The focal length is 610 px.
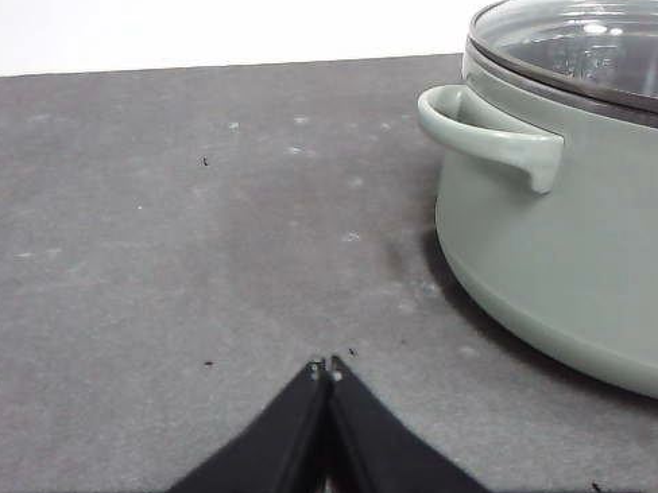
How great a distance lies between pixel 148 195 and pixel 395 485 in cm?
41.1

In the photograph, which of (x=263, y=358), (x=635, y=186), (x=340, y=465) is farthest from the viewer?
(x=263, y=358)

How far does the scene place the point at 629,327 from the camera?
0.813 feet

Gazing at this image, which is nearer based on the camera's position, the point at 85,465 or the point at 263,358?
the point at 85,465

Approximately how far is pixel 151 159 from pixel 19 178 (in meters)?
0.101

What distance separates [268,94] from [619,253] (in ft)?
1.593

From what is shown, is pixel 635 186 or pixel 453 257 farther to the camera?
pixel 453 257

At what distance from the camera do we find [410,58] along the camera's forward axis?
2.540 ft

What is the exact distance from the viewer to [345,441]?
94mm

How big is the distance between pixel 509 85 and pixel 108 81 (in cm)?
56.7

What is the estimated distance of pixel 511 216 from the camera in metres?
0.268

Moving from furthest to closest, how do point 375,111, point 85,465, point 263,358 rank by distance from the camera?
point 375,111
point 263,358
point 85,465

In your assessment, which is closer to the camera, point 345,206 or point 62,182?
point 345,206

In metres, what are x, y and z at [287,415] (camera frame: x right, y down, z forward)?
(-0.007, 0.028, 0.101)

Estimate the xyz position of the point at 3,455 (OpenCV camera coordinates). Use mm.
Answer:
(-137, 88, 257)

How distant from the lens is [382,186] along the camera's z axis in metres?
0.471

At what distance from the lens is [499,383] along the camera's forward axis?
293mm

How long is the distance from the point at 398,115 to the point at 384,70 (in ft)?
0.512

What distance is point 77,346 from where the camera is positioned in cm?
31.5

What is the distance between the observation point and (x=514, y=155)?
24.1cm

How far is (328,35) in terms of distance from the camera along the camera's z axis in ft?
2.529

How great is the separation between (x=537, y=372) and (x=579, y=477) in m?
0.060

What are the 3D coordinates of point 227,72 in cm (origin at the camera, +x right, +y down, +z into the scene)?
(-12.2, -21.0, 73.8)
